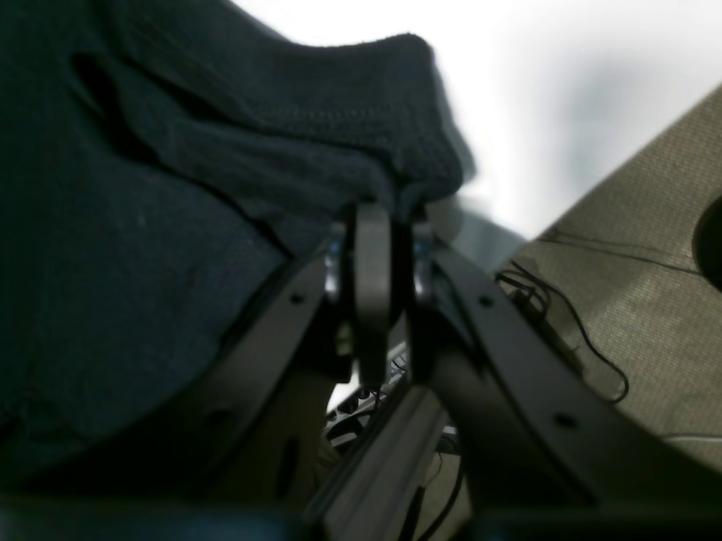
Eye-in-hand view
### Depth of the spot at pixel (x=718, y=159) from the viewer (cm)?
63.4 cm.

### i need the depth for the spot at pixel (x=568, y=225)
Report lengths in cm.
75.5 cm.

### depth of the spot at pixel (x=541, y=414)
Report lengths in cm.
5.6 cm.

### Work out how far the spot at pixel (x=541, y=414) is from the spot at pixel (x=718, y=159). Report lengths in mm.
833 mm.

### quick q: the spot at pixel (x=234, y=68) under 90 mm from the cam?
Nope.

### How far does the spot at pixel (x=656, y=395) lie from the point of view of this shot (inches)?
29.9 in.

